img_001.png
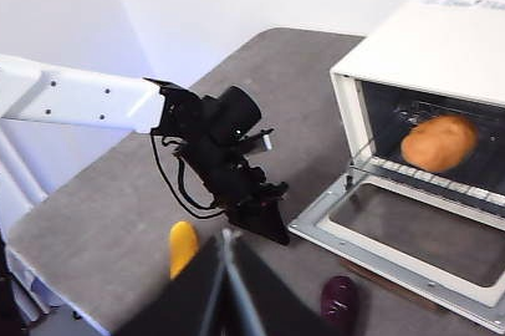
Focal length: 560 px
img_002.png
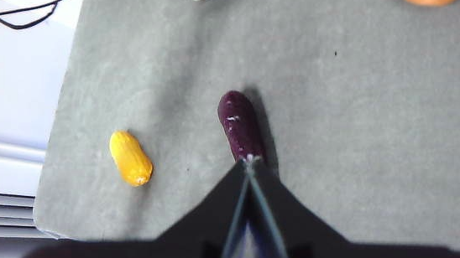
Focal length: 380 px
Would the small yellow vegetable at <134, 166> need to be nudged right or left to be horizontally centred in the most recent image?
right
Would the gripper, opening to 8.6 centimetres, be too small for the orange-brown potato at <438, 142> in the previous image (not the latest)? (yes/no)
No.
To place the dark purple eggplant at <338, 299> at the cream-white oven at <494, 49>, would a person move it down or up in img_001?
up
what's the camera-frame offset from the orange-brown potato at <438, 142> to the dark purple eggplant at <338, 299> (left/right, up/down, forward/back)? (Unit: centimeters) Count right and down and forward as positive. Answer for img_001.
-12.4, 18.3, -2.1
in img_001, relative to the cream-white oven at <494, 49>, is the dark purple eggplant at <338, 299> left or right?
left
